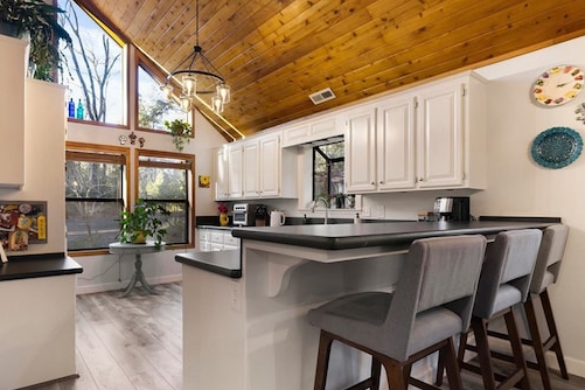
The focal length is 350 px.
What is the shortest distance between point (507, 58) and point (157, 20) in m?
3.92

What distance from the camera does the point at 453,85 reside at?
292cm

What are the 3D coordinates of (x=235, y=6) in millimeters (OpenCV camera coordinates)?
(-597, -1932, 3677)

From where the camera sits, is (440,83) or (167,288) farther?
(167,288)

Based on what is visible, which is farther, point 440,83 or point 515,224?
point 440,83

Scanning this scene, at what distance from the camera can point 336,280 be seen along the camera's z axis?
1773 millimetres

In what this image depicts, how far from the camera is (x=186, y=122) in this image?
18.6 ft

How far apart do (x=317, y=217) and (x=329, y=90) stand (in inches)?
62.0

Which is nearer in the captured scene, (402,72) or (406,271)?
(406,271)

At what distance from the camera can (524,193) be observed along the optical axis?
2802mm

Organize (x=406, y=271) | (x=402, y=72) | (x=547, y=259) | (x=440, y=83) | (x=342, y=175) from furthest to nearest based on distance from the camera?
(x=342, y=175) → (x=402, y=72) → (x=440, y=83) → (x=547, y=259) → (x=406, y=271)

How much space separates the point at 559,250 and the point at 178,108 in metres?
5.27

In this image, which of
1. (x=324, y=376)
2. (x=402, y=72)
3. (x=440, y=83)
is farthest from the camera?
(x=402, y=72)

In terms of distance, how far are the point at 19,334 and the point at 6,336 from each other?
7 centimetres

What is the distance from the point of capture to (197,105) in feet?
18.8

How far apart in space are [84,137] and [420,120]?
14.1 ft

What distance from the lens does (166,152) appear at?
545cm

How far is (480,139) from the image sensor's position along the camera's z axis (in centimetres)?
296

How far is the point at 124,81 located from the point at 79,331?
12.0 ft

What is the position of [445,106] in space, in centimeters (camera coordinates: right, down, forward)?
(124, -71, 296)

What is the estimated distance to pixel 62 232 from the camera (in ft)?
9.09

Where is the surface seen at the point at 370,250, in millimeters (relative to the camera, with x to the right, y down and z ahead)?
(257, 185, 1162)

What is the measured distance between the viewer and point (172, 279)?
534cm
